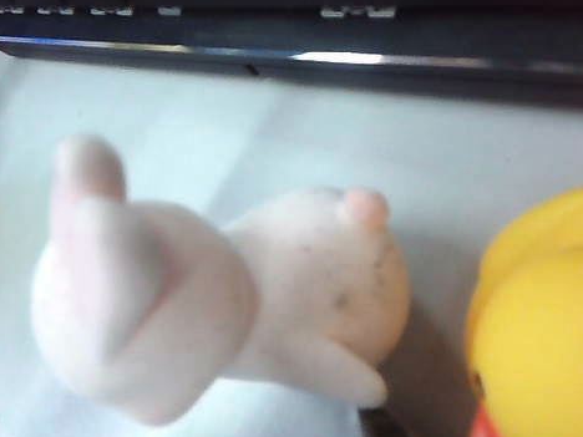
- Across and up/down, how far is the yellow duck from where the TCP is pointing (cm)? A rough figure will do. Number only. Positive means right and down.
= (4, -3)
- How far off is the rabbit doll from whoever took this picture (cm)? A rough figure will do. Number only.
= 8
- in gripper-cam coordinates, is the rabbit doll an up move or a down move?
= up
